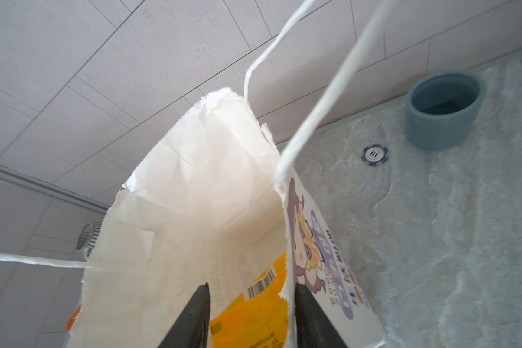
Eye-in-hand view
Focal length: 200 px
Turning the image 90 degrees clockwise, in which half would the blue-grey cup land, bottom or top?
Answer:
bottom
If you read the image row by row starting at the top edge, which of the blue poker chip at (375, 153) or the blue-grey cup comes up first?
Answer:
the blue-grey cup
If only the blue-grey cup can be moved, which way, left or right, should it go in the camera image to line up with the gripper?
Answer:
left
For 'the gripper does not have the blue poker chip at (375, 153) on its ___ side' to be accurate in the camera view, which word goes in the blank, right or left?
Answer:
left
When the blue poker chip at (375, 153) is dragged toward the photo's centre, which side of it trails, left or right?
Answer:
right
